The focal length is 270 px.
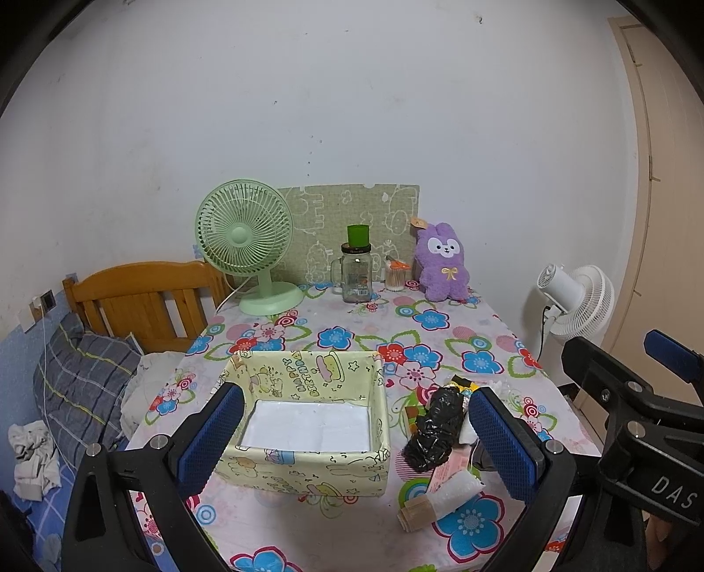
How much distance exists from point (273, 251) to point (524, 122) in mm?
839

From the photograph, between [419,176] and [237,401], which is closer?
[237,401]

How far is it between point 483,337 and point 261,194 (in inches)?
21.22

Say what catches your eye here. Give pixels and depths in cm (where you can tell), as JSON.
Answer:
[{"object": "pale yellow cartoon-print fabric box", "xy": [304, 473], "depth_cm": 22.2}, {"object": "bed", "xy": [79, 387]}, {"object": "cotton-swab tub", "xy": [395, 277], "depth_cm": 72.2}, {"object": "glass jar", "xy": [355, 277]}, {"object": "green desk fan", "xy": [247, 247], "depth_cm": 51.5}]

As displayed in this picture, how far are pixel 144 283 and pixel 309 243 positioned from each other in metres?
0.610

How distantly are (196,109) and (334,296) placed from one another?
0.714 metres

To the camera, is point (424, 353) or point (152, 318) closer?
point (424, 353)

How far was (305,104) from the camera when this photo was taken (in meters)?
0.566

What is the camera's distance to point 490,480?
0.821 ft

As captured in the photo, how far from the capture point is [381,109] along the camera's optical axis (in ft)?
1.909

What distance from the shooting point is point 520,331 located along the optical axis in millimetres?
921

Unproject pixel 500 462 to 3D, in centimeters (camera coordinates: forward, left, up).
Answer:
(7.0, -4.8, -5.2)

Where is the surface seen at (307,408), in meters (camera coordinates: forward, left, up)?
(0.364, 0.067, -0.143)

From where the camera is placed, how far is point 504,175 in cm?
66.2

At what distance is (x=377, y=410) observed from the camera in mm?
275

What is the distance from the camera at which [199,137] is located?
1.889 feet

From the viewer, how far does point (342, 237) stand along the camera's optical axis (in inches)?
29.44

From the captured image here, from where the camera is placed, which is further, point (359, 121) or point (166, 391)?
point (359, 121)
